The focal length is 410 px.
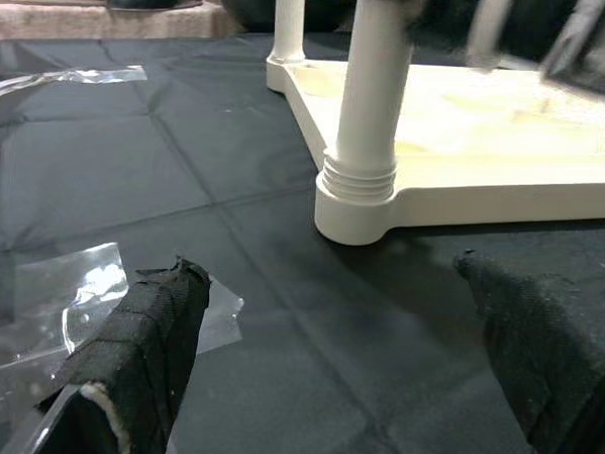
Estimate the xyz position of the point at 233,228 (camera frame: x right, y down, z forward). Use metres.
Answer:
(-0.052, 0.001, 0.313)

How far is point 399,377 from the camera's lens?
0.217 meters

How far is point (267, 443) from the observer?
0.187 meters

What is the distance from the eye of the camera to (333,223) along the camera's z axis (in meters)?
0.284

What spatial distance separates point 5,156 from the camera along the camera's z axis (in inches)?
14.68

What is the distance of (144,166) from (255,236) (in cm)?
14.3

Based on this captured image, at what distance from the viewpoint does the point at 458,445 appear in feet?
0.618

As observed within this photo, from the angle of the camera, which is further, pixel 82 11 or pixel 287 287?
pixel 82 11

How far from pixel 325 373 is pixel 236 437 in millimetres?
55

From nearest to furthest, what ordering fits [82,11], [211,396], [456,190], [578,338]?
[578,338] → [211,396] → [456,190] → [82,11]

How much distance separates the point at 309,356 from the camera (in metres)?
0.225

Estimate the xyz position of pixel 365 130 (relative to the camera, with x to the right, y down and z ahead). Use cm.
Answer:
(3.8, -5.8, 25.0)

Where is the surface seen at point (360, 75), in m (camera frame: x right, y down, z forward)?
(0.033, -0.087, 0.236)

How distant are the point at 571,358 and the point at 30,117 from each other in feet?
1.687

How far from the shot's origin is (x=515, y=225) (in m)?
0.324

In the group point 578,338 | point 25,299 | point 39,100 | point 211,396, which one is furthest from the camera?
point 39,100

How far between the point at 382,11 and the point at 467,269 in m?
0.165

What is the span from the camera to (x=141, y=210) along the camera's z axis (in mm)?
323

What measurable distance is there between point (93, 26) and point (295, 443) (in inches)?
44.31

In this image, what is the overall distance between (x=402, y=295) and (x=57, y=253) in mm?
230

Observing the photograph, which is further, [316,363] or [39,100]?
[39,100]

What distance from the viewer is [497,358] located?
0.280 ft

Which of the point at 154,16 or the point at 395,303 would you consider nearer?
the point at 395,303
